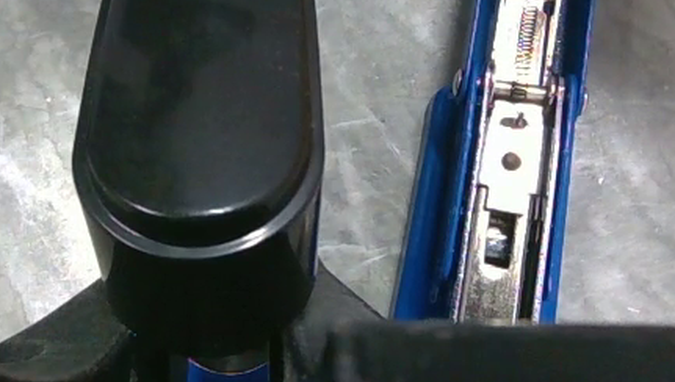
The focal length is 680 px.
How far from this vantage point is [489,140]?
14.0 cm

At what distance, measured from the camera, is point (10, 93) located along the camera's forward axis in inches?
6.84

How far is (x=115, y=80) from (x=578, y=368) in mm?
56

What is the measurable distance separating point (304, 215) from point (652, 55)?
0.422ft

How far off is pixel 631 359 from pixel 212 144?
0.149 feet

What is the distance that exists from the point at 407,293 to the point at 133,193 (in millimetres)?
99

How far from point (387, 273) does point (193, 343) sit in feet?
0.285

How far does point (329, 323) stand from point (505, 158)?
0.217 feet

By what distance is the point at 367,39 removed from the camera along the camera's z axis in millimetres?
171

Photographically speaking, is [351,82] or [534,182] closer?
[534,182]

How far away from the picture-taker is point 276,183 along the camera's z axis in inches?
2.66

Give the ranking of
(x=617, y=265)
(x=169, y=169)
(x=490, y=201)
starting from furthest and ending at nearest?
(x=617, y=265) > (x=490, y=201) > (x=169, y=169)

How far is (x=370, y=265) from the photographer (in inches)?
6.36

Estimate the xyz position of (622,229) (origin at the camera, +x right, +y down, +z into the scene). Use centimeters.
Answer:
(6.3, 0.8, 16.1)

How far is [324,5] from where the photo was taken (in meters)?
0.173

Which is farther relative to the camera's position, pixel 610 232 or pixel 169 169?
pixel 610 232

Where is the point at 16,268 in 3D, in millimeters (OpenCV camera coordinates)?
(-81, 20, 165)

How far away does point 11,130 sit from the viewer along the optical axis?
0.172 metres

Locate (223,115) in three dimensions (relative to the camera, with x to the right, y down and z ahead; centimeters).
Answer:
(-1.2, -0.8, 7.1)

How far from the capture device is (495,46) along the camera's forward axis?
0.144 meters

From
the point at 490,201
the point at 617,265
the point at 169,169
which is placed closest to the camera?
the point at 169,169

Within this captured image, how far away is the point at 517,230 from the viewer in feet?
0.448
